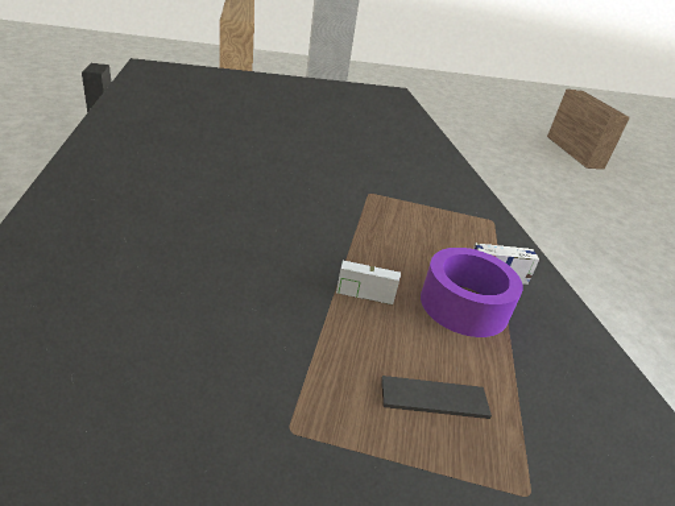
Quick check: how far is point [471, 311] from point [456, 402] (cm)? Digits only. 11
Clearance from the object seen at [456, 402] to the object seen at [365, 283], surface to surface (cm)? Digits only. 11
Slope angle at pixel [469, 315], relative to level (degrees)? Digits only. 90
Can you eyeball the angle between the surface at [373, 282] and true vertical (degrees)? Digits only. 1
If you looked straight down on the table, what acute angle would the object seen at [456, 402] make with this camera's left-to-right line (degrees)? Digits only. 1
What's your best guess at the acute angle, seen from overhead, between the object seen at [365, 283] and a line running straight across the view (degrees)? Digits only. 9
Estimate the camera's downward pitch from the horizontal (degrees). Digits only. 34
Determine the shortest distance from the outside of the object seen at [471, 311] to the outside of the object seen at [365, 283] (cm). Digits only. 3
